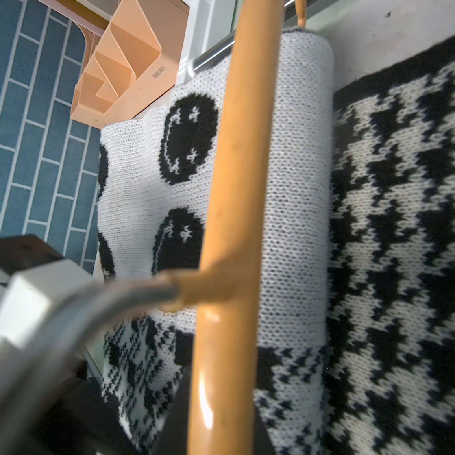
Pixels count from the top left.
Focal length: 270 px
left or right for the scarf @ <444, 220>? right
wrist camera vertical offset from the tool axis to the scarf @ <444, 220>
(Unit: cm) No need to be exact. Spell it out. up by three centimetres
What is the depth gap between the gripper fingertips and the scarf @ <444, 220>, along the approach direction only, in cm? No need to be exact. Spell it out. five centimetres
